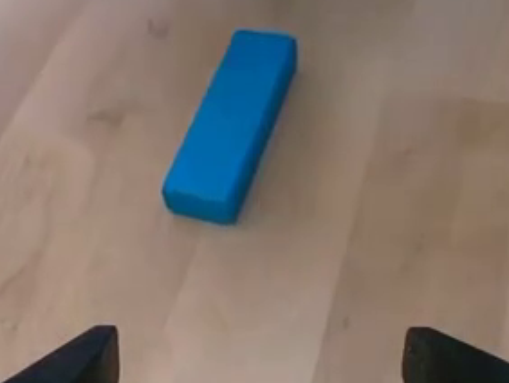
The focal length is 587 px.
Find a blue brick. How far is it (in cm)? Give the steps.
Position in the image: (231, 99)
Edge pixels: (197, 110), (268, 138)
Size in pixels = sqrt((268 - 197)^2 + (138 - 110)^2) = 76 px
Actual size ≈ 2.6 cm
Distance from the camera = focal length * actual size / size in pixels = 587 * 2.6 / 76 = 20.1 cm
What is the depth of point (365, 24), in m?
0.231
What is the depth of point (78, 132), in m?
0.228
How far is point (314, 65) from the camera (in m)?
0.224
